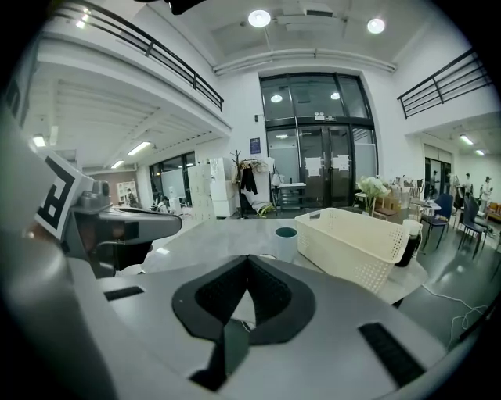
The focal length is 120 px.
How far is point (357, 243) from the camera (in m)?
0.381
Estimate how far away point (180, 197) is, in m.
4.656
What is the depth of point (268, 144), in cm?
339.3
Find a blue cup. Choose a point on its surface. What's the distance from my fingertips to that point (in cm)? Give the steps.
Where the fingertips would meet: at (242, 254), depth ≈ 10.7 cm
Blue cup: at (286, 240), depth ≈ 35.5 cm
Ahead = object depth - fingertip depth = 35.5 - 10.7 = 24.8 cm
Right of the fingertips ≈ 12.0 cm
Down from the fingertips ≈ 8.0 cm
Distance = sqrt(ahead^2 + right^2 + down^2) = sqrt(24.8^2 + 12.0^2 + 8.0^2) = 28.7 cm
